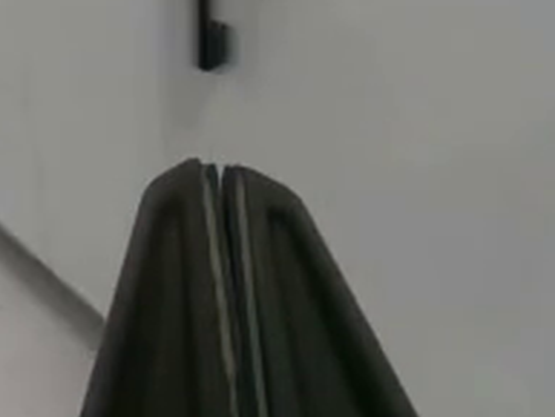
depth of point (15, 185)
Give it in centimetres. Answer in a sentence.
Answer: Along the camera's viewing axis, point (15, 185) is 105.5 cm out.
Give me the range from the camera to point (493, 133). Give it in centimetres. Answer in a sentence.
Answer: The distance from the camera to point (493, 133) is 52.9 cm.
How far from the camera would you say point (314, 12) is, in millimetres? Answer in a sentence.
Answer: Relative to the camera, point (314, 12) sits at a depth of 596 mm.
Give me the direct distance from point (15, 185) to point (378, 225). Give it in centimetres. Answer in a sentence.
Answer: Going straight from point (15, 185) to point (378, 225) covers 56.7 cm.
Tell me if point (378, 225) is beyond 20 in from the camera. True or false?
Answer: True
